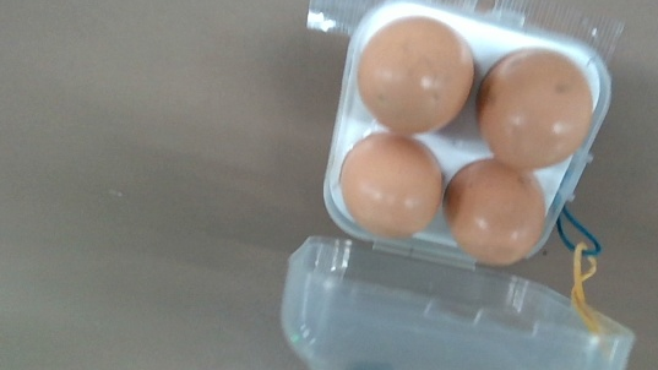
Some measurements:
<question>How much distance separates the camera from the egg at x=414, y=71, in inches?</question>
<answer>approx. 6.5 in</answer>
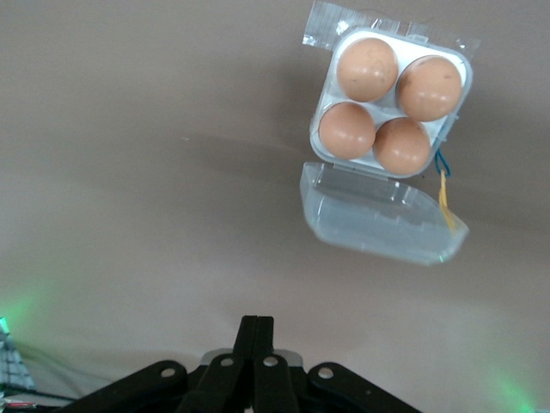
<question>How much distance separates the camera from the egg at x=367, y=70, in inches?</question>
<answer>approx. 8.7 in</answer>
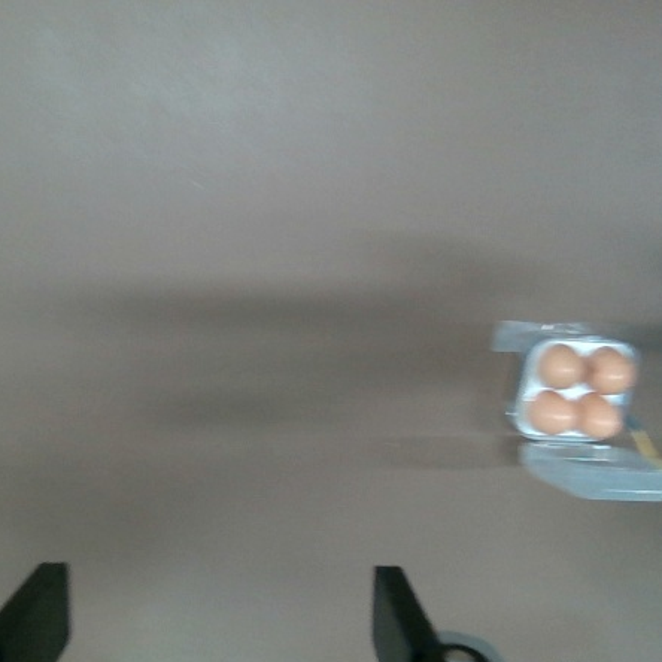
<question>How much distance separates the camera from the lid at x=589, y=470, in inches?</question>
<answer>approx. 20.2 in</answer>
